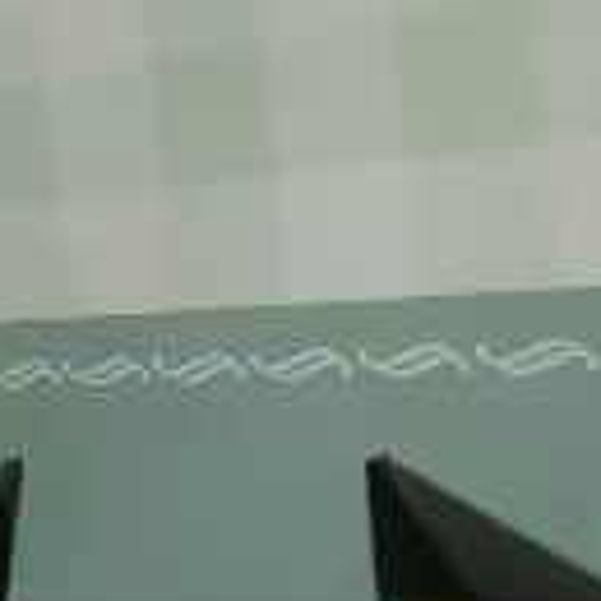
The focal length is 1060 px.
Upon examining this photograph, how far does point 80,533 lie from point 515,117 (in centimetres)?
20.4

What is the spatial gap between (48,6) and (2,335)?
0.382 ft

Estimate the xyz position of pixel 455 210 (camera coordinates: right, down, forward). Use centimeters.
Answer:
(4.4, -2.6, 31.2)

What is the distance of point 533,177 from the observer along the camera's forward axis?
30.4cm

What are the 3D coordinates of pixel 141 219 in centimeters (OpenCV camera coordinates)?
(-5.3, -2.7, 34.6)

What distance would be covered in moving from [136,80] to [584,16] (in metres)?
0.14

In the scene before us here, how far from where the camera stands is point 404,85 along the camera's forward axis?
1.018ft

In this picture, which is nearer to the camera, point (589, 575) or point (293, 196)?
point (589, 575)

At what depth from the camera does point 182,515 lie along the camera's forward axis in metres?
0.36

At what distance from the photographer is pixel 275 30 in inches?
12.60

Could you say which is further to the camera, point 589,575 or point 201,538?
point 201,538

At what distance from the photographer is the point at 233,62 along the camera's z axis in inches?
12.84

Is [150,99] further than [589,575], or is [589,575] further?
[150,99]

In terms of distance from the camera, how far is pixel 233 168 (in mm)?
332

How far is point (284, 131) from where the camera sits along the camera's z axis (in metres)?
0.33

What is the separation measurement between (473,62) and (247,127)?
0.232 feet

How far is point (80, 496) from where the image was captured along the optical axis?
37.1 cm

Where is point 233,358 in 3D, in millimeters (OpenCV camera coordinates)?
(-22, 19, 343)

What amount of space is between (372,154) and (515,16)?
55 millimetres

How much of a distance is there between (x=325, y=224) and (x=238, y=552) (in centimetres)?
11.4

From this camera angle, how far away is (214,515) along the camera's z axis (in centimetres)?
35.3
